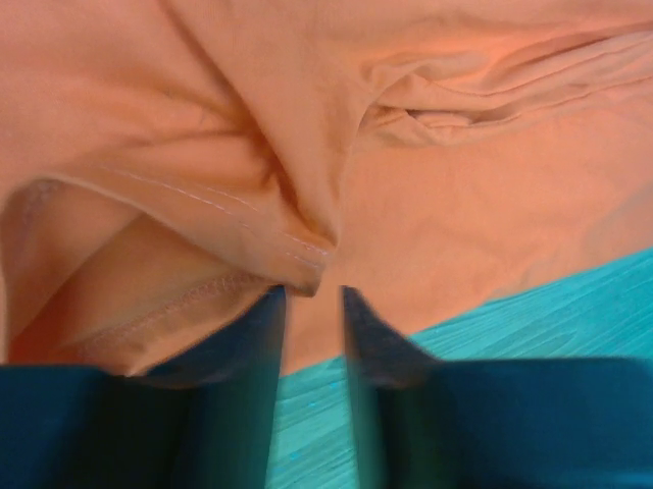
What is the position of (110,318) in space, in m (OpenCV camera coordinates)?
(-0.082, 0.025, 0.148)

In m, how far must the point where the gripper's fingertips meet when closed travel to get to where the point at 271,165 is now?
0.051

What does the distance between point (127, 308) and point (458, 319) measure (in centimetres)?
17.4

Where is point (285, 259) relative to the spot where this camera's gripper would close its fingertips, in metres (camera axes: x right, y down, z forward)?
(-0.012, -0.013, 0.011)

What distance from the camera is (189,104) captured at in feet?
0.448

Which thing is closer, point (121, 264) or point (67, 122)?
point (67, 122)

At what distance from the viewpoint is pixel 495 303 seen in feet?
0.792

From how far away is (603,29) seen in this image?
195mm

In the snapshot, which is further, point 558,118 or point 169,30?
point 558,118

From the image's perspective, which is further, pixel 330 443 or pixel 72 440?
pixel 330 443

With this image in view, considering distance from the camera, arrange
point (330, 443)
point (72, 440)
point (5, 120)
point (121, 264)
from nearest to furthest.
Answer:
point (72, 440), point (5, 120), point (121, 264), point (330, 443)

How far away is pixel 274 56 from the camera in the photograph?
12.8 centimetres

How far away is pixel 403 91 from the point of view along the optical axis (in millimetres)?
149

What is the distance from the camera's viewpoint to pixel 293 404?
20.6 cm

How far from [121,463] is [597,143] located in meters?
0.271

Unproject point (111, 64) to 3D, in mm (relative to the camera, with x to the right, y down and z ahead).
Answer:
(-67, -57, 121)

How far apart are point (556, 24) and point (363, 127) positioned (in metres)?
0.109

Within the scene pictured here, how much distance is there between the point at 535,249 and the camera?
9.39 inches

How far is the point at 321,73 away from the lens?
0.137 metres

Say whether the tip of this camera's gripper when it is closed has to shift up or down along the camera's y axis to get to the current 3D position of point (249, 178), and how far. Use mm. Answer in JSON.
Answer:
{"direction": "up", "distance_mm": 44}

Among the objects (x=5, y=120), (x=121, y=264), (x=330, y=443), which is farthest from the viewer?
(x=330, y=443)

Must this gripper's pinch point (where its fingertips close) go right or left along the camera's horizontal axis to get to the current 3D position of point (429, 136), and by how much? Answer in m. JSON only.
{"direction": "right", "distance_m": 0.047}

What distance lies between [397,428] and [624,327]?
35.4 centimetres

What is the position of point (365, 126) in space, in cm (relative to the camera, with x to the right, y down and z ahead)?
(1.4, -4.8, 15.5)

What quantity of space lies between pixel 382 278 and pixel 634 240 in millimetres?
209

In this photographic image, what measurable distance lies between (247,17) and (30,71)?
6.4cm

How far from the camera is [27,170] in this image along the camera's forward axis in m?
0.122
